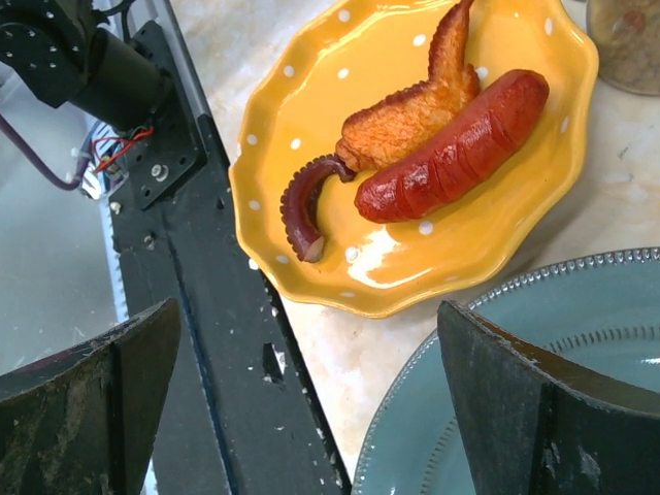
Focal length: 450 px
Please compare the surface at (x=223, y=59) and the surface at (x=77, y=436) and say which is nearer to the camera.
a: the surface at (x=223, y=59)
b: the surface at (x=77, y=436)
b: the surface at (x=77, y=436)
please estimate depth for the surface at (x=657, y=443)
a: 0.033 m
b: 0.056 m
b: 0.056 m
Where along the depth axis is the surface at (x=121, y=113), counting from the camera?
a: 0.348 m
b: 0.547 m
a: 0.348 m
